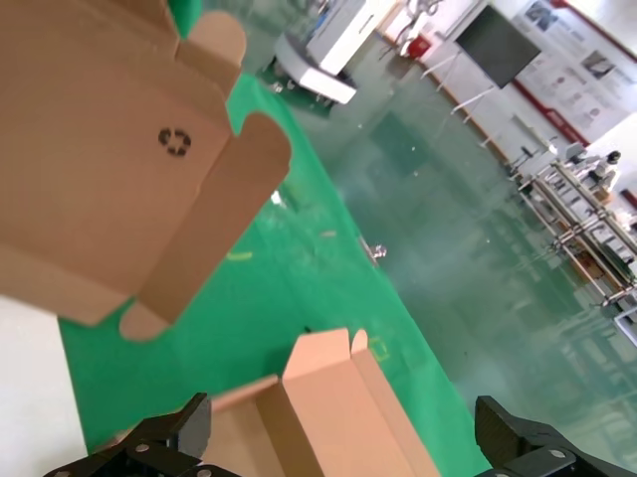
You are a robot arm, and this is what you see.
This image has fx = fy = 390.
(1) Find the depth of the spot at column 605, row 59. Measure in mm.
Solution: 5115 mm.
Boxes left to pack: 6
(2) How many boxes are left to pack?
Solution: 6 boxes
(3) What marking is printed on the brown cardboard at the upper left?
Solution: It has a small dark round symbol made of curved pieces, like a recycling mark.
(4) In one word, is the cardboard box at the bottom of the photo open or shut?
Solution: Open
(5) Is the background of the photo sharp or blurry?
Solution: The background looks soft and blurry.
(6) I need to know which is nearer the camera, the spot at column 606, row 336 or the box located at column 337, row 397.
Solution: The box located at column 337, row 397.
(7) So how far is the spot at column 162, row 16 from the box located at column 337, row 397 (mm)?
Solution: 444 mm.
